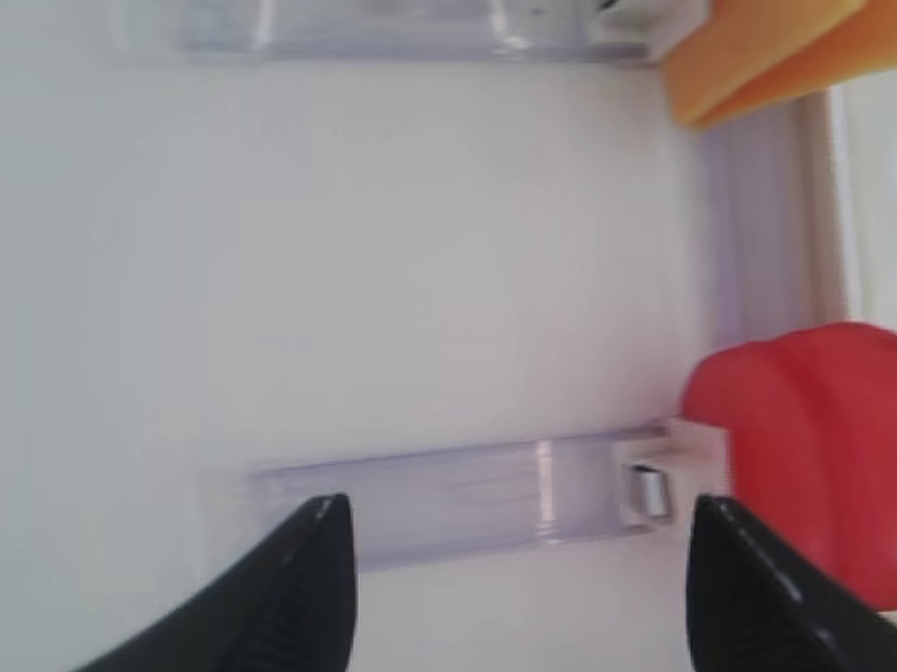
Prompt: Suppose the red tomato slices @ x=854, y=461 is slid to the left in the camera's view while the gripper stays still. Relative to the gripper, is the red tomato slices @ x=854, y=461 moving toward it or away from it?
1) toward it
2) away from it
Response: 1) toward it

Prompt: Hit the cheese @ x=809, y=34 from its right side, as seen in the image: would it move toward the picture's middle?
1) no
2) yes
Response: 2) yes

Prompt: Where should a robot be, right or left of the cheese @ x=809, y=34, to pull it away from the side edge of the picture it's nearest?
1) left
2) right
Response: 1) left

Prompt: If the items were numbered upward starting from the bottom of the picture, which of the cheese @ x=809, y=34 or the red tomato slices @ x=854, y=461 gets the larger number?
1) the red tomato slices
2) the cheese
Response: 2) the cheese

